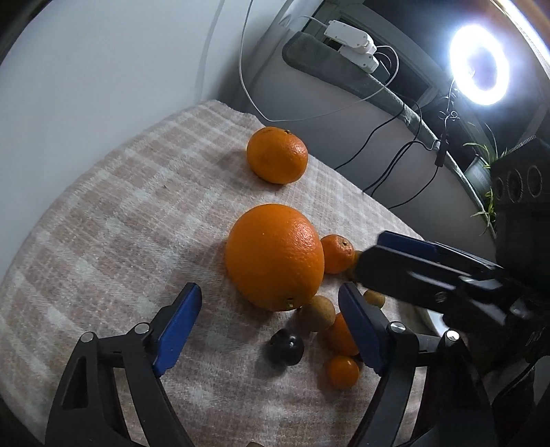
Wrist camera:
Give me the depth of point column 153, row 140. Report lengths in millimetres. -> 189
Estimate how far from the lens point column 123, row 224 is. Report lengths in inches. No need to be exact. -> 5
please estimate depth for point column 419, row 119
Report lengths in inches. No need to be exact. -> 14
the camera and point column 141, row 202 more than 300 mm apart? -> No.
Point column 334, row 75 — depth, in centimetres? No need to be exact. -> 34
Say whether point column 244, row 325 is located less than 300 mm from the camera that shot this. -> Yes.
